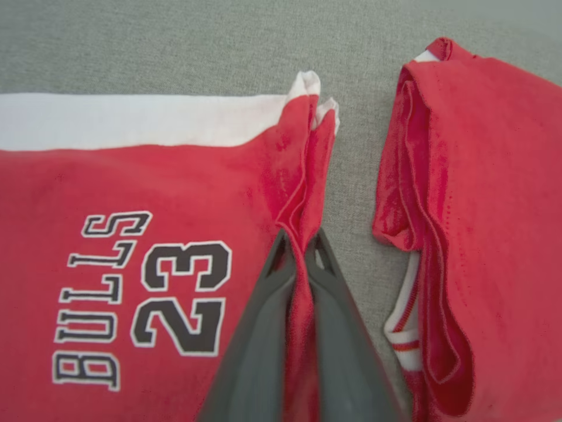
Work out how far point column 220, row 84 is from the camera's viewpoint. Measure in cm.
around 16.6cm
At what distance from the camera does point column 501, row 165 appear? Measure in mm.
around 123mm
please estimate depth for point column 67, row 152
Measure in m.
around 0.134m
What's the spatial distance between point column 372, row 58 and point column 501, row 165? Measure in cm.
around 10.8cm
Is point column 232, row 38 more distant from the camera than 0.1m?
yes
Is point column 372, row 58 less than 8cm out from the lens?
no
